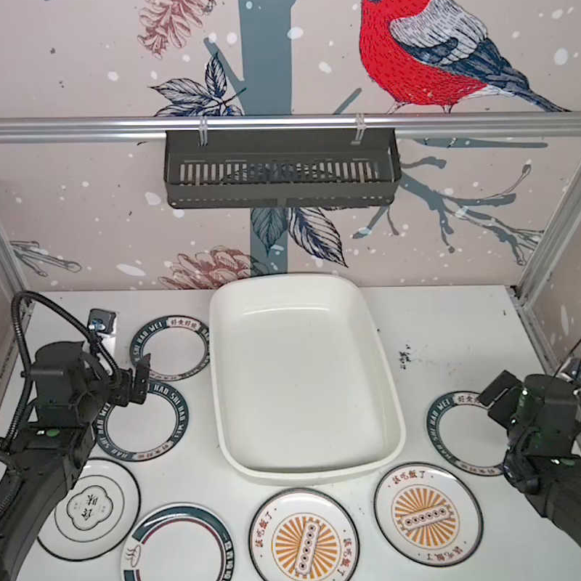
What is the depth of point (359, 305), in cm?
111.3
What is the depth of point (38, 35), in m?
0.854
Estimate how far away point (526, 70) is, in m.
0.901
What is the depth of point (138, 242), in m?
1.182
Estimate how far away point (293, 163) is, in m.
1.078
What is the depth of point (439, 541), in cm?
86.5
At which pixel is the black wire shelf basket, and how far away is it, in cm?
(232, 168), 95.7 cm
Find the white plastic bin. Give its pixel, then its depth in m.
(306, 388), 1.053 m
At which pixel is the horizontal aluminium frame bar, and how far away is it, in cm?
(352, 128), 92.2 cm
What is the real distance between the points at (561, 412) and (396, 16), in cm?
65.3
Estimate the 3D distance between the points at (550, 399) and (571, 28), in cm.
61.8
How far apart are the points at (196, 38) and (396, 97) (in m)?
0.363
